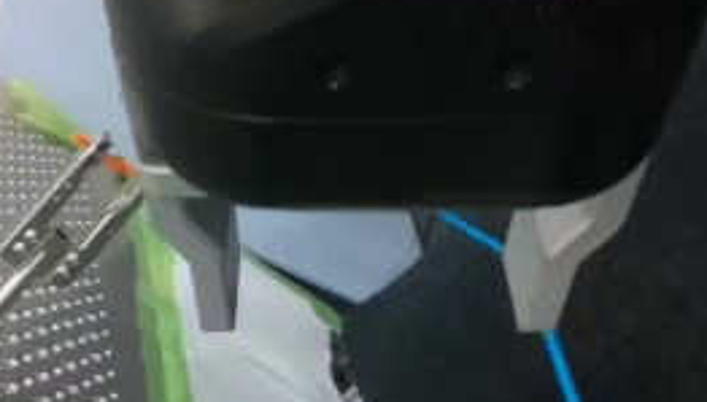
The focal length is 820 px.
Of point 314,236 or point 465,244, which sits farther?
point 314,236

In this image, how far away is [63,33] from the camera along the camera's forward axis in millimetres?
925

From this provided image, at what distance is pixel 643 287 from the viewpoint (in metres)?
0.777

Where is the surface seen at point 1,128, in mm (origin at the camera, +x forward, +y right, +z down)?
(659, -284, -59)

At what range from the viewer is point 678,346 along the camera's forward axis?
74.7 cm

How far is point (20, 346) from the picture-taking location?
1.492 feet

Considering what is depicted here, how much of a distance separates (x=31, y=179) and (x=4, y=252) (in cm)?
34.2

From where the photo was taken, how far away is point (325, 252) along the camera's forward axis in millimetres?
1034

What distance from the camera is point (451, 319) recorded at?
0.862 metres

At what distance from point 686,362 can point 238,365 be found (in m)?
0.398

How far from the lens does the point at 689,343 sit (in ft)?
2.441

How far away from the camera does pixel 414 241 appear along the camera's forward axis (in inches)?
48.67

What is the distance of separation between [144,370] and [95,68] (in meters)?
0.492

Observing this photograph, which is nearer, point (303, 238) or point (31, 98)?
point (31, 98)

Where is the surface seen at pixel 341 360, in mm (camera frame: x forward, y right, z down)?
(933, -14, 183)

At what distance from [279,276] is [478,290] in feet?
0.764

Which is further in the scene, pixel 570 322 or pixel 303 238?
pixel 303 238

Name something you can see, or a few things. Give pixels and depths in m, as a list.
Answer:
- clip (58, 233): 0.316 m
